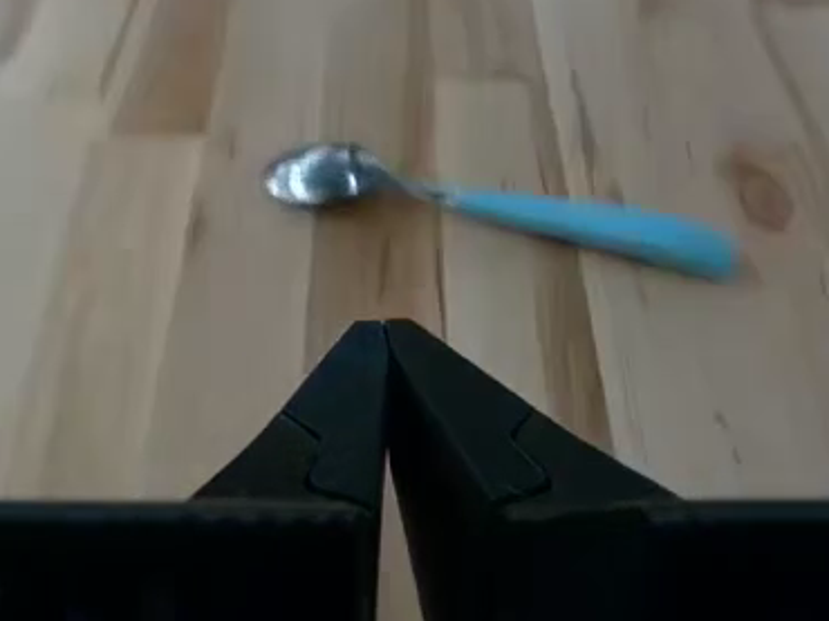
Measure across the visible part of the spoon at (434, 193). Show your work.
Real size ≈ 15.6 cm
Endpoints: (271, 165), (734, 246)
Apparent size = √((734 - 271)² + (246 - 165)²) = 470 px
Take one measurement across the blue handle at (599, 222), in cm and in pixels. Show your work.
Real size ≈ 8.4 cm
Endpoints: (473, 190), (735, 258)
Apparent size = √((735 - 473)² + (258 - 190)²) = 271 px
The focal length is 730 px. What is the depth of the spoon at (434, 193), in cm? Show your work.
Distance = focal length · real size / apparent size = 730 · 15.6 / 470 = 24.2 cm
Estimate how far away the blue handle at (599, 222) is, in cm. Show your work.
Distance = focal length · real size / apparent size = 730 · 8.4 / 271 = 22.6 cm
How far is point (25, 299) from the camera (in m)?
0.24
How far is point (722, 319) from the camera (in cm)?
22.0
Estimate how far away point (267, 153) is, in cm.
27.0
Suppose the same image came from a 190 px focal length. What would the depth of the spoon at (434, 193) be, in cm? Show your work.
Distance = focal length · real size / apparent size = 190 · 15.6 / 470 = 6.3 cm
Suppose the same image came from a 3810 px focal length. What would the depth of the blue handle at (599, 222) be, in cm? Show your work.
Distance = focal length · real size / apparent size = 3810 · 8.4 / 271 = 118.1 cm
